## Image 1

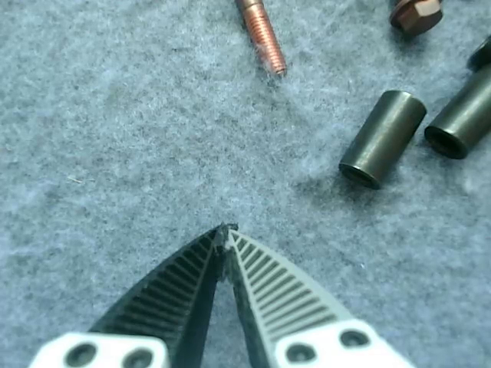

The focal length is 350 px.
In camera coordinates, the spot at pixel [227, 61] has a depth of 15 centimetres.
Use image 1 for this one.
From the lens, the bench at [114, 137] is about 15 centimetres away.
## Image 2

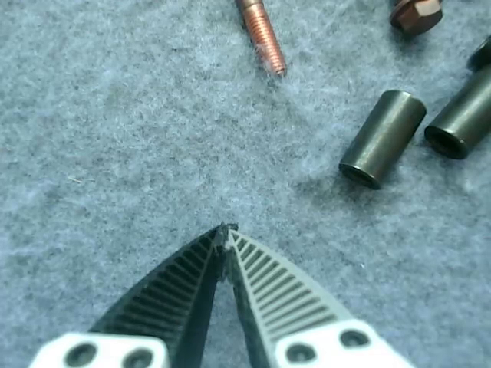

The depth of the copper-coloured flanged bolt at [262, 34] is 14 centimetres.
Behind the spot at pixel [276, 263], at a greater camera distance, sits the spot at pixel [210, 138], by 4 centimetres.
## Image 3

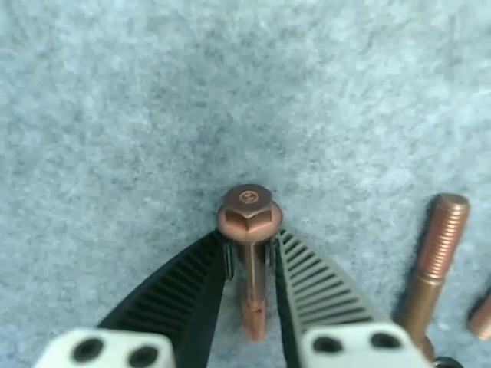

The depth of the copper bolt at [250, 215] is 10 centimetres.
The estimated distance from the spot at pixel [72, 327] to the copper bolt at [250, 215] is 12 centimetres.
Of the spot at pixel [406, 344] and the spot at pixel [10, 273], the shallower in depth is the spot at pixel [406, 344].
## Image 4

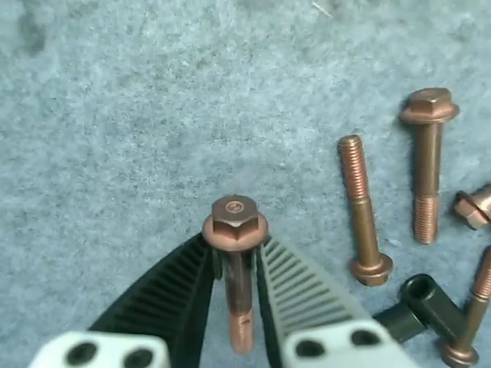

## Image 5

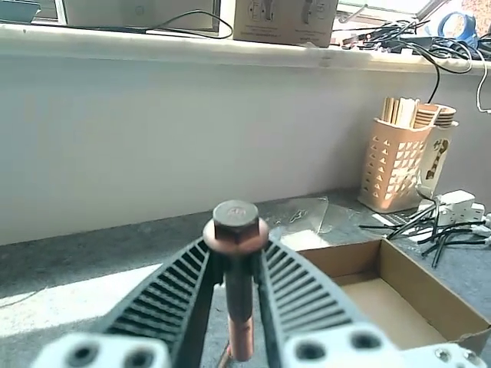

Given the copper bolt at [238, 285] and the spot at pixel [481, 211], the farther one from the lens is the spot at pixel [481, 211].
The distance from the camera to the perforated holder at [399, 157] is 59 centimetres.
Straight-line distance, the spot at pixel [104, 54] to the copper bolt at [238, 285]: 37 centimetres.
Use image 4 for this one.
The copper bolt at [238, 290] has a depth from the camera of 12 centimetres.
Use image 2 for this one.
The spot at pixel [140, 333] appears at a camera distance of 8 centimetres.
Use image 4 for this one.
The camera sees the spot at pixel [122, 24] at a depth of 14 centimetres.
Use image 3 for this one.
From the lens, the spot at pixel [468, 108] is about 9 centimetres away.
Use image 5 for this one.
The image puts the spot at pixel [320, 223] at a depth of 55 centimetres.
